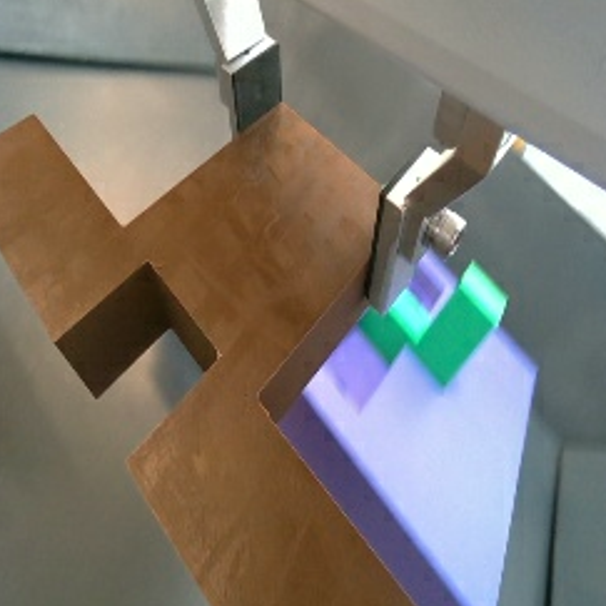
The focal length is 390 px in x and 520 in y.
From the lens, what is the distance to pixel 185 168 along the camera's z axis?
374 mm

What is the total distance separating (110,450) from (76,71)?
310 mm

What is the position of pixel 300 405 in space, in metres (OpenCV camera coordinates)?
(-0.001, 0.043, 0.219)

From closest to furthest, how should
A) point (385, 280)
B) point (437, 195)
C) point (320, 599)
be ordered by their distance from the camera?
point (320, 599)
point (437, 195)
point (385, 280)

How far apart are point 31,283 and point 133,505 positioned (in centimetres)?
11.2

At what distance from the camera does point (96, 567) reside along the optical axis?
0.570ft

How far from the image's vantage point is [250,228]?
0.431ft

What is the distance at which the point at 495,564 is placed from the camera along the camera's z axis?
211 mm

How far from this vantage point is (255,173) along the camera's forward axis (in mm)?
142

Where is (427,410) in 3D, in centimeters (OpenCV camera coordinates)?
(8.2, 5.3, 25.8)

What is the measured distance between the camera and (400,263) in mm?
128

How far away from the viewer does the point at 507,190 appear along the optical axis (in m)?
0.424

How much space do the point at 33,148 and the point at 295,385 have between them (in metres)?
0.118

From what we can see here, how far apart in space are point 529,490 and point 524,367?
8.4 centimetres

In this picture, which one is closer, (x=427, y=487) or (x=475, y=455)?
(x=427, y=487)

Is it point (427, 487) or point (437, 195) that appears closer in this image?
point (437, 195)

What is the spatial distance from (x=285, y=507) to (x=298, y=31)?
1.685 feet

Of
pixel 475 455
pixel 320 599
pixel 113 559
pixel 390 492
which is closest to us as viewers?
pixel 320 599

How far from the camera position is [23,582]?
160 millimetres

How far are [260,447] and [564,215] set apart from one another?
0.423 meters

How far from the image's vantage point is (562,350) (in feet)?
1.355

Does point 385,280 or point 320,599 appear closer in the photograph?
point 320,599

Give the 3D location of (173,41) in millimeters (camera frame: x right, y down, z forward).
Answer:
(-155, -235, 459)
